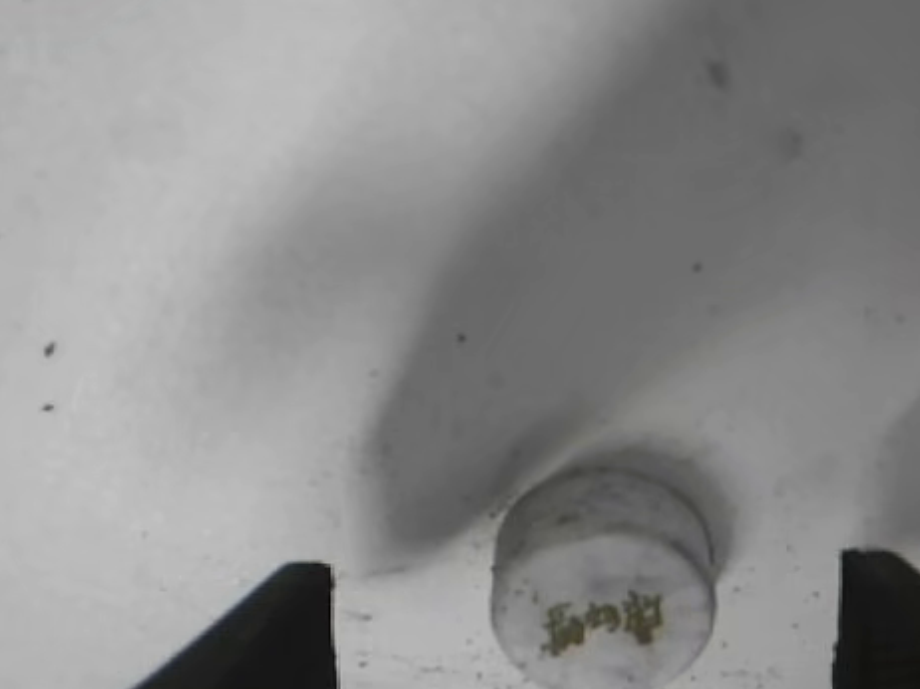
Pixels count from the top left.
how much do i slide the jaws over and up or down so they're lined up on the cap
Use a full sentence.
Lining the jaws up with the cap requires a translation of 0.1 in right and 0.3 in up.
